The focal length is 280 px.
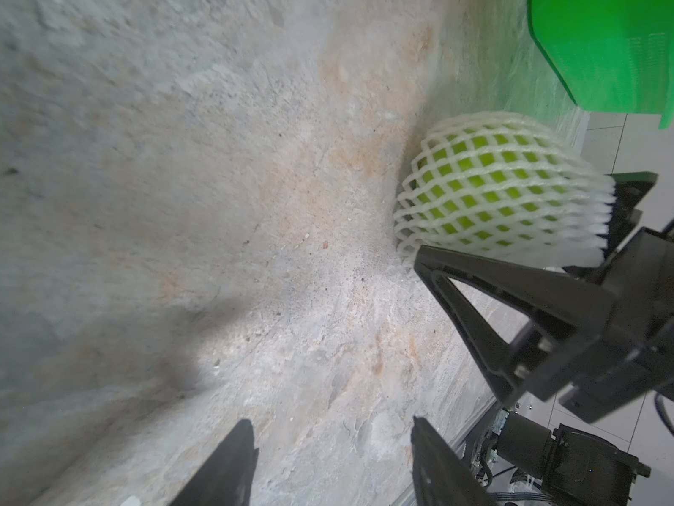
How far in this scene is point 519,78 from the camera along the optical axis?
253 mm

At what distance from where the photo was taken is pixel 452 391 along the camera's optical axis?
11.15 inches

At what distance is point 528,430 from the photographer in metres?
0.374

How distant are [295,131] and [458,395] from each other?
11.88 inches

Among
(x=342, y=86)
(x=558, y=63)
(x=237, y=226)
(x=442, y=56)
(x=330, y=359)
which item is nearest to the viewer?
(x=237, y=226)

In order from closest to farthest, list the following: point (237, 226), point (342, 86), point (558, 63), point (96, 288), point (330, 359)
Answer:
point (96, 288), point (237, 226), point (342, 86), point (330, 359), point (558, 63)

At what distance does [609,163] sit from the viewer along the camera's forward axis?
0.532 metres

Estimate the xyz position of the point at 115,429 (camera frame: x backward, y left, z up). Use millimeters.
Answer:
(-82, 67, -50)

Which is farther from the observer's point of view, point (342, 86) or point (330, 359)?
point (330, 359)

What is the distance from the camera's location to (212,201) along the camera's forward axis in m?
0.092

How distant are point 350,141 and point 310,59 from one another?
0.109 feet

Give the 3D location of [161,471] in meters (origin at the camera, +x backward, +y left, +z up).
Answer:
(-0.093, 0.060, -0.070)

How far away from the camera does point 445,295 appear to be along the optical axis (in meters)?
0.156

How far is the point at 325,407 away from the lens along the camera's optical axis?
5.92 inches

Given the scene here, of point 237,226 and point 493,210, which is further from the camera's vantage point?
point 493,210

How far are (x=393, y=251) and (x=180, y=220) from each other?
114 mm

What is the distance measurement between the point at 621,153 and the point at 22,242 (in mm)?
760

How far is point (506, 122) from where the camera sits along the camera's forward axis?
0.471 ft

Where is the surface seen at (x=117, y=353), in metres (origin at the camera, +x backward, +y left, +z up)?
(-0.080, 0.064, -0.027)

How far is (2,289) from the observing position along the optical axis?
6.4 centimetres

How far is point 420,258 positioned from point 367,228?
33 mm

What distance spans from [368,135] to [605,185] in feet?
0.390

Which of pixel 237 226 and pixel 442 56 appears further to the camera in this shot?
pixel 442 56
